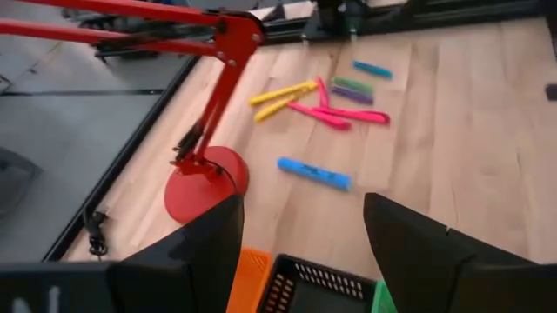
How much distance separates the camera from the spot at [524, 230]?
around 0.298 m

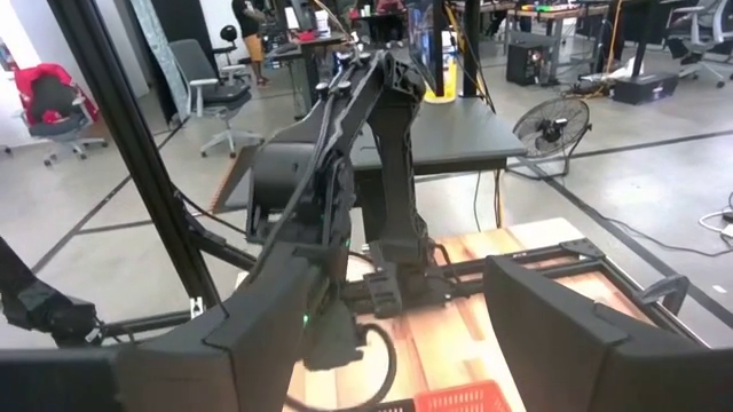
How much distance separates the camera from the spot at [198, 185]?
around 3.283 m

